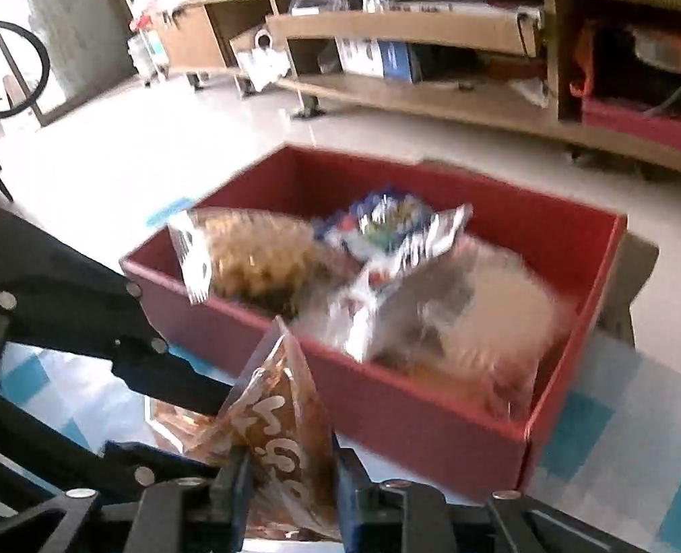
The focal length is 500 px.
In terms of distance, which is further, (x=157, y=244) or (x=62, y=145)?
(x=62, y=145)

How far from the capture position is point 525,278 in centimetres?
24.7

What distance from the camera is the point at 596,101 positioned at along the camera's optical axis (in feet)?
2.355

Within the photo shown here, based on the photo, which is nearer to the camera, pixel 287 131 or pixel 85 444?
pixel 85 444

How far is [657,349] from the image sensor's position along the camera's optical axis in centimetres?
55.8

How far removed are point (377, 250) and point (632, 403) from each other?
0.180m

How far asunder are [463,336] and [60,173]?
183.6cm

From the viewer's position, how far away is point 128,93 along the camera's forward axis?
2.259 metres

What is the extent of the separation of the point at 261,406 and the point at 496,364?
116mm

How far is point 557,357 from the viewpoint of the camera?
0.229 metres

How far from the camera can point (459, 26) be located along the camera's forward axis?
0.764m

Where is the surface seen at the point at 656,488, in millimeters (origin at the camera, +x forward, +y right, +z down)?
(200, 163, 99)

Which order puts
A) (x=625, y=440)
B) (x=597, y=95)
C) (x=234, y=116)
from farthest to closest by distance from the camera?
(x=234, y=116), (x=597, y=95), (x=625, y=440)

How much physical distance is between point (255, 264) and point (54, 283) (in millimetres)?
144

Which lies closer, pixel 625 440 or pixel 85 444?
pixel 625 440

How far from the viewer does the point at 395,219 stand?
0.334 m

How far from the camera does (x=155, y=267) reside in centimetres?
34.4

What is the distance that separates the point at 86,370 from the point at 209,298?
0.524ft

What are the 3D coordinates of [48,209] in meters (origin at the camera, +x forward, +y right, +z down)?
(1.405, -0.921, -0.242)

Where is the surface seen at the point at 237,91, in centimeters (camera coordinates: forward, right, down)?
(168.4, -35.0, -66.6)

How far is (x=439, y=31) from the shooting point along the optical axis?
802 mm

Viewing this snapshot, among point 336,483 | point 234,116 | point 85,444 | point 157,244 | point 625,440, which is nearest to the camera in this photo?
point 336,483

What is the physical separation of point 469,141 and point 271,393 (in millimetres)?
990
